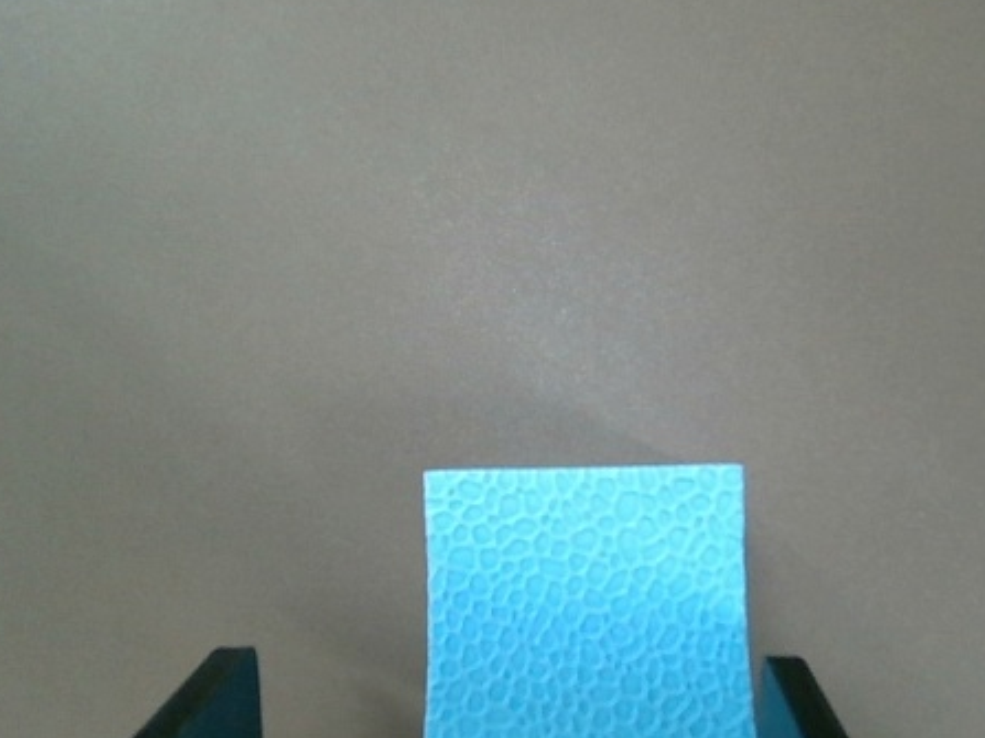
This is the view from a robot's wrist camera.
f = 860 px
* **jaw alignment to the blue block:** right 1.4cm and up 1.1cm
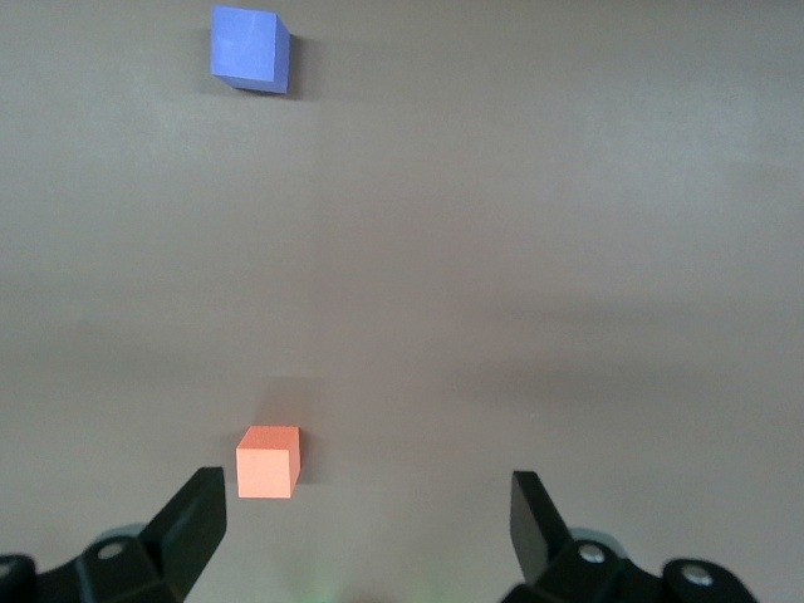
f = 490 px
* **jaw alignment to the blue block at (x=249, y=59):** left 13.4cm and up 25.5cm
